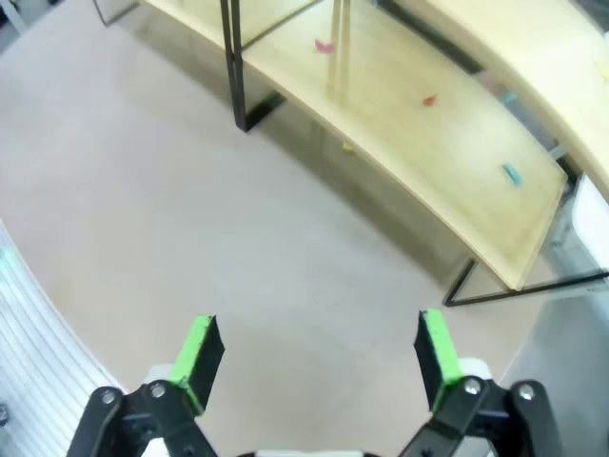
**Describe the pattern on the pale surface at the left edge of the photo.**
It has a pattern of parallel lines or ridges running along it.

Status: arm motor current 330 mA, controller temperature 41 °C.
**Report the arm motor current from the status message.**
The arm motor current is 330 mA.

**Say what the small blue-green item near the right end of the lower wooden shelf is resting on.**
The small blue-green item is resting on the lower wooden shelf.

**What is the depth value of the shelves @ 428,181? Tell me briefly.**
Around 328 mm.

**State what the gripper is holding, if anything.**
Nothing, it's empty

